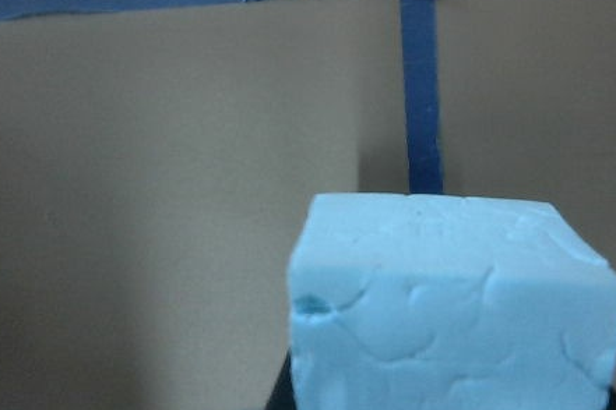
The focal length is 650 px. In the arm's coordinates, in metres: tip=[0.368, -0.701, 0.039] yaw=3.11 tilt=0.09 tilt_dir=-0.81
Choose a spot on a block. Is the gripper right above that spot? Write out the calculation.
Block: at (457, 322)
Going straight down, the gripper lands at: (431, 319)
Gap right in the picture ~ 0.005 m
Gap up in the picture ~ 0.028 m
Picture right, in the arm's axes = (cos(yaw), sin(yaw)) = (cos(3.11), sin(3.11)) = (-1.000, 0.032)
Picture up, in the arm's axes = (-sin(yaw), cos(yaw)) = (-0.032, -1.000)
Move = gap right * picture right + gap up * picture up = 0.005 * (-1.000, 0.032) + 0.028 * (-0.032, -1.000) = (-0.006, -0.028) m
Goal = tip + move = (0.368, -0.701) + (-0.006, -0.028) = (0.362, -0.729) m
Distance to move = sqrt((-0.006)**2 + (-0.028)**2) = 0.029 m
Lined up (within 0.02 m)? 0.029 >= 0.02, so no
